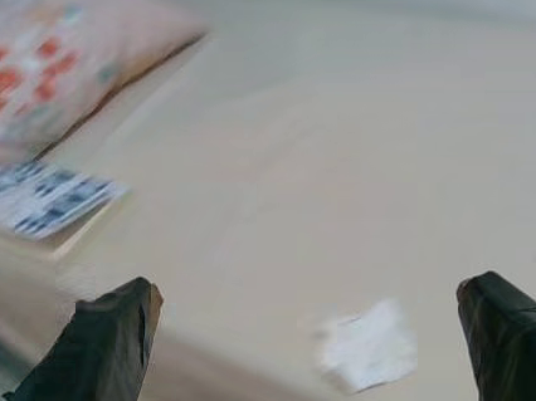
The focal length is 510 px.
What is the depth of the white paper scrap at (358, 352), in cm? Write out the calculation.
True size ~ 9.2 cm
Endpoints: (321, 367), (411, 331)
Size in pixels = sqrt((411 - 321)**2 + (367 - 331)**2) = 97 px
Distance = focal length * true size / size in pixels = 510 * 9.2 / 97 = 48.4 cm
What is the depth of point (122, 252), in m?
0.60
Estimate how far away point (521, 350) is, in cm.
7.8
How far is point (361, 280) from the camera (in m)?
0.53
